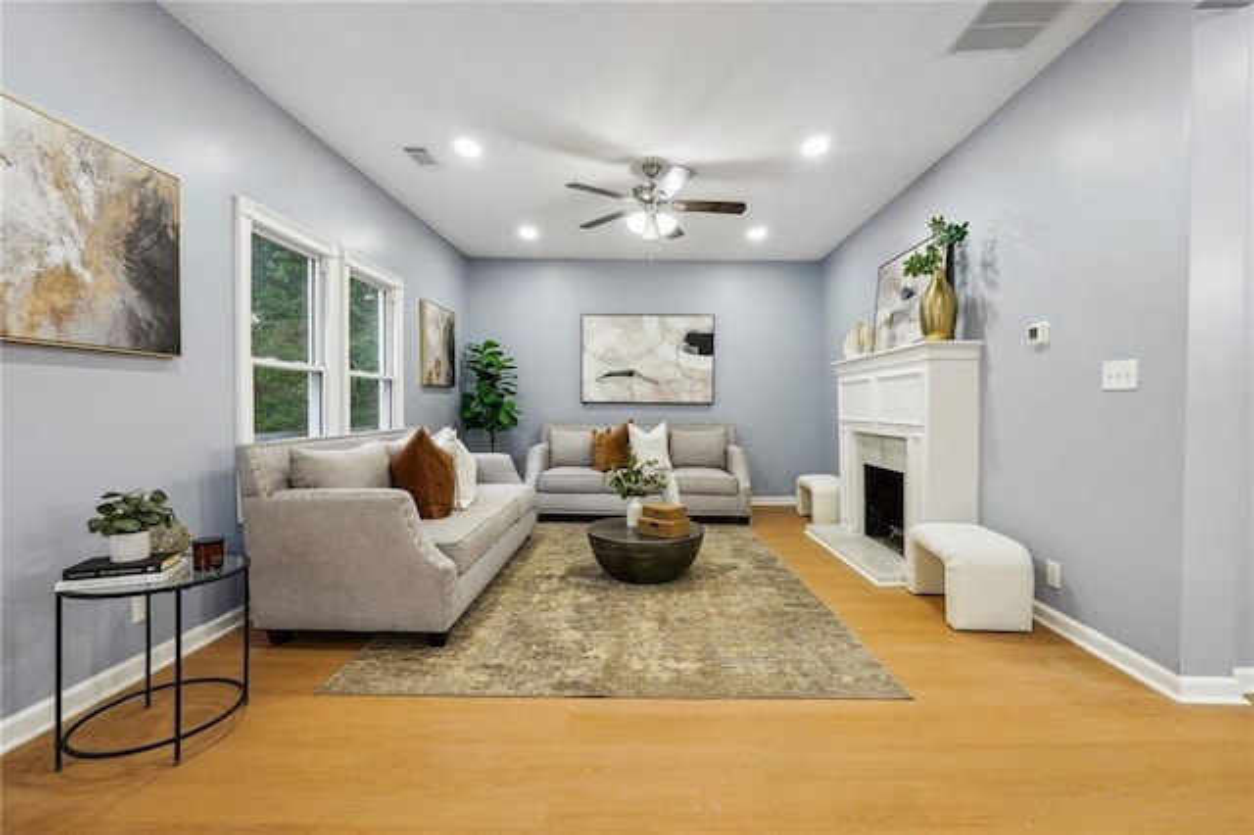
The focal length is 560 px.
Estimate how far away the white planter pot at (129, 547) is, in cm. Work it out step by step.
Endpoints: (108, 547), (151, 547)
Physical size: about 13.7 cm
Size in pixels = 151 - 108 = 43 px
Distance = focal length * physical size / size in pixels = 560 * 13.7 / 43 = 178.4 cm
